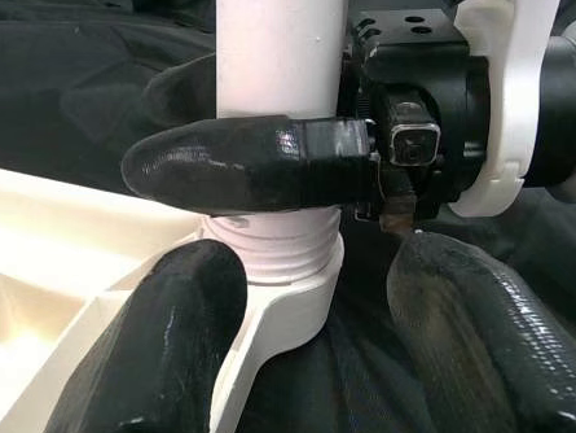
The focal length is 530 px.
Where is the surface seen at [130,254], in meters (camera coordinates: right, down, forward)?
(-0.061, 0.015, 0.201)

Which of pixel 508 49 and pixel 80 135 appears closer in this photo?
pixel 508 49

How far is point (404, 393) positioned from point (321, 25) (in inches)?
5.13

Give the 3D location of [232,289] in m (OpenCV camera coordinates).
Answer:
(-0.010, 0.013, 0.094)

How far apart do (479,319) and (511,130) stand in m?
0.094

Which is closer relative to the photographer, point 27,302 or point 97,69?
point 27,302

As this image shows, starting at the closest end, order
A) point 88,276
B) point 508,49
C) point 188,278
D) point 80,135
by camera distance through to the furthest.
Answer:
1. point 188,278
2. point 508,49
3. point 88,276
4. point 80,135

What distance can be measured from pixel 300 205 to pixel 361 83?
42mm

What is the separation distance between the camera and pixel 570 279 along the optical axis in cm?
23.2

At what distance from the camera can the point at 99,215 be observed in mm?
199

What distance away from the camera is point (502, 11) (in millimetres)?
136

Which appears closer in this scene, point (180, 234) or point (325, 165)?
point (325, 165)

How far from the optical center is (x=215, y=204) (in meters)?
0.148

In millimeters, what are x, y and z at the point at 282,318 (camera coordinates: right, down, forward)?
(-2, 36, 187)

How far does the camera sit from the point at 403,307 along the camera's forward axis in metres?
0.093

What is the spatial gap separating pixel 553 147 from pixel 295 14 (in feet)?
0.283

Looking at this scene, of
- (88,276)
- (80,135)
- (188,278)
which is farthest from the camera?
(80,135)

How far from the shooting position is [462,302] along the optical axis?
72 mm

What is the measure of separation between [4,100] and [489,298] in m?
0.335

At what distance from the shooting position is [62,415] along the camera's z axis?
6.0 cm

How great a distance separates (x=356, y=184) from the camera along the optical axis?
14.7 centimetres

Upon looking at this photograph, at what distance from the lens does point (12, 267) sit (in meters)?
0.189
